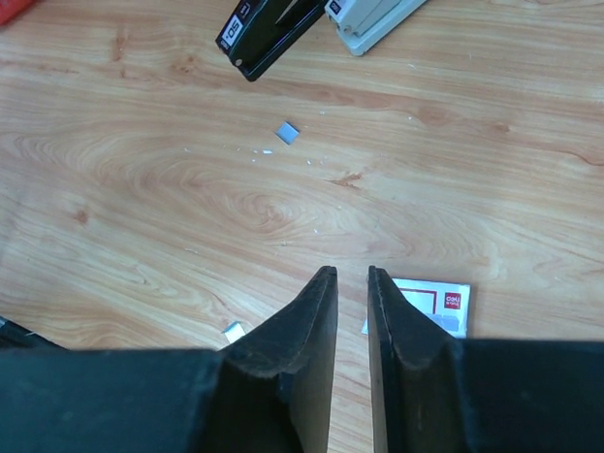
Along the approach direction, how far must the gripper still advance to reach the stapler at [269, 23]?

The stapler at [269, 23] lies ahead of the gripper tips, along the gripper axis, by 24 centimeters.

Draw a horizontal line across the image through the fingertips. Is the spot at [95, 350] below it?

Yes.

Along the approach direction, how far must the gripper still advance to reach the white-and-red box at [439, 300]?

The white-and-red box at [439, 300] lies ahead of the gripper tips, along the gripper axis, by 5 centimeters.

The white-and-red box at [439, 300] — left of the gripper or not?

no

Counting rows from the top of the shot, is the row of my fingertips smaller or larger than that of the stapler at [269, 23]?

The row number is larger for the fingertips.

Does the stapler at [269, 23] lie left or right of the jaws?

The stapler at [269, 23] lies to the gripper's left.

